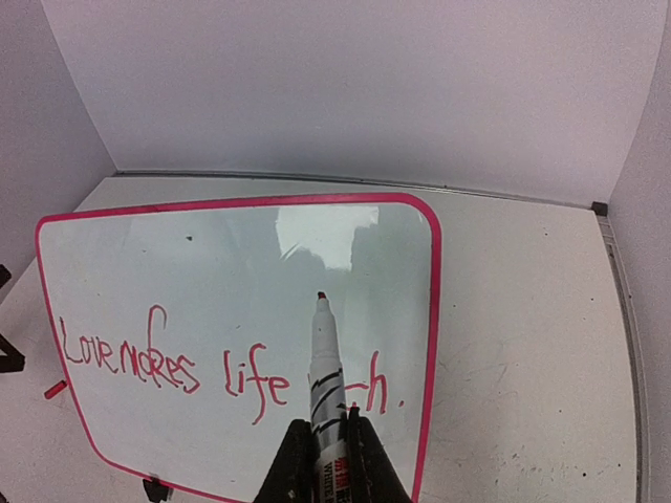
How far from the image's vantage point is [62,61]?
639mm

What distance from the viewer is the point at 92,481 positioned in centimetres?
31.9

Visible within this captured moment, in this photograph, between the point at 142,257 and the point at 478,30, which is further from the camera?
the point at 478,30

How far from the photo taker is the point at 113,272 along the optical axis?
25.2 cm

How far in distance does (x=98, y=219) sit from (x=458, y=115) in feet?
1.649

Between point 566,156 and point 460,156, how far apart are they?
18.4 cm

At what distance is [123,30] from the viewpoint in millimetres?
541

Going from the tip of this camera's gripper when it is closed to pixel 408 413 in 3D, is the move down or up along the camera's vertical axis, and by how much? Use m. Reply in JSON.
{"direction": "down", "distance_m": 0.060}

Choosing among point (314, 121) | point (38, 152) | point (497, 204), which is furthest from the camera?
point (38, 152)

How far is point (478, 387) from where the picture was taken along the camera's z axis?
354 mm

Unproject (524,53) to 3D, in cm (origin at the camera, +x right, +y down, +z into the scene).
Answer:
(27.3, -27.7, 39.9)

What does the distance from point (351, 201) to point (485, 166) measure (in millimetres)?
448

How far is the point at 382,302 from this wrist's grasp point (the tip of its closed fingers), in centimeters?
12.9

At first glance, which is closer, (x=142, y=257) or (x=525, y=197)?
(x=142, y=257)

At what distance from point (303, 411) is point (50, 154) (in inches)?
34.41

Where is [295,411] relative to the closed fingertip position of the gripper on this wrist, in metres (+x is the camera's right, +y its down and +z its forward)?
(-0.027, 0.065, 0.153)

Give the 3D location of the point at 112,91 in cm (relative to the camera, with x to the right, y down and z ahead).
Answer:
(-49.5, -37.1, 67.2)

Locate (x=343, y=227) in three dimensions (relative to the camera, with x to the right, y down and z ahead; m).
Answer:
(0.009, -0.015, 0.212)

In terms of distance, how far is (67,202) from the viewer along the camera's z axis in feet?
2.500

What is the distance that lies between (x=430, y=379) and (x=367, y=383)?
0.138ft

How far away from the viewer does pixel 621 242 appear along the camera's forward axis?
442 mm

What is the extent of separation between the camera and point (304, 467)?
2.72 inches

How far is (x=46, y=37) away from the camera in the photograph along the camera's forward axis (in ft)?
1.867

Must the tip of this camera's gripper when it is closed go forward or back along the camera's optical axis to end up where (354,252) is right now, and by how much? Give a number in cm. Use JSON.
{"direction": "forward", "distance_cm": 12.0}

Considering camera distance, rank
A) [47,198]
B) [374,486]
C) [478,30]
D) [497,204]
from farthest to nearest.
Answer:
[47,198] → [497,204] → [478,30] → [374,486]

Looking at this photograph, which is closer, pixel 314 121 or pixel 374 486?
pixel 374 486

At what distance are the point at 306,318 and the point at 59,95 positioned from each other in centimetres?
89.6
